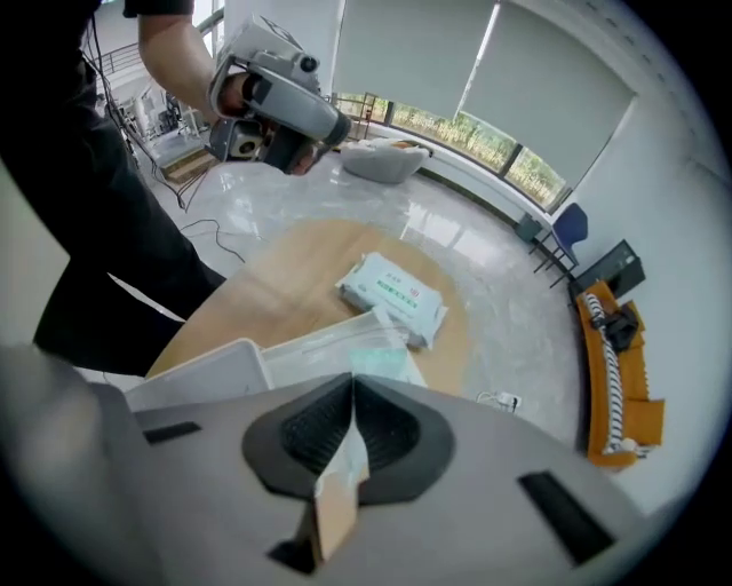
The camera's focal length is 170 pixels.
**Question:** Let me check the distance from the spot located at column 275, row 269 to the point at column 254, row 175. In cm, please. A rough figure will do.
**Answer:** about 177 centimeters

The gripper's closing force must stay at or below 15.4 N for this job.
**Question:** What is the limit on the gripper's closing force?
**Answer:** 15.4 N at most

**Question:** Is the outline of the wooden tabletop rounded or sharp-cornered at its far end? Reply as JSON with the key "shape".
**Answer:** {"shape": "rounded"}

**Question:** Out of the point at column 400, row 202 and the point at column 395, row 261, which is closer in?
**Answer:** the point at column 395, row 261

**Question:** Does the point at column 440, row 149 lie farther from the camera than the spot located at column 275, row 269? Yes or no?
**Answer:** yes

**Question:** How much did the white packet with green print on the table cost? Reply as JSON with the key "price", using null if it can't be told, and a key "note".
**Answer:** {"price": null, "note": "The photo doesn't show what the packet cost."}

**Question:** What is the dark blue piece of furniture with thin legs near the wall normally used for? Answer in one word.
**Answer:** Sitting

